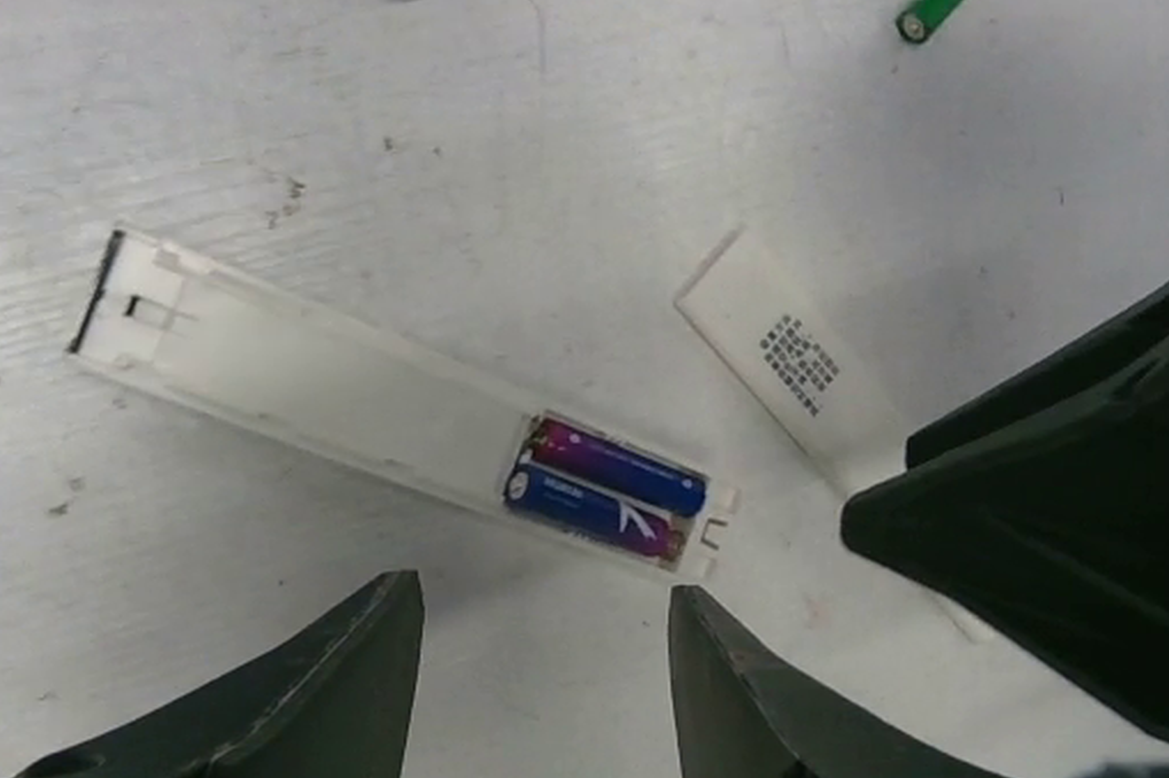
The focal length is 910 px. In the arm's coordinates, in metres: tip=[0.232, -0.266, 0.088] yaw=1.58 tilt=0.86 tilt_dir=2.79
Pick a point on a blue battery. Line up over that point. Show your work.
Blue battery: at (538, 492)
Going straight down, the gripper lands at: (439, 539)
Error right in the picture: about 0.015 m
Error up in the picture: about 0.014 m
Picture right, in the arm's axes = (cos(yaw), sin(yaw)) = (cos(1.58), sin(1.58)) = (-0.009, 1.000)
Picture up, in the arm's axes = (-sin(yaw), cos(yaw)) = (-1.000, -0.009)
Move = error right * picture right + error up * picture up = 0.015 * (-0.009, 1.000) + 0.014 * (-1.000, -0.009) = (-0.014, 0.015) m
Goal = tip + move = (0.232, -0.266) + (-0.014, 0.015) = (0.218, -0.251) m
Length of the move = sqrt((-0.014)^2 + 0.015^2) = 0.021 m
Lined up before the move (within 0.02 m)? 0.021 >= 0.02, so no
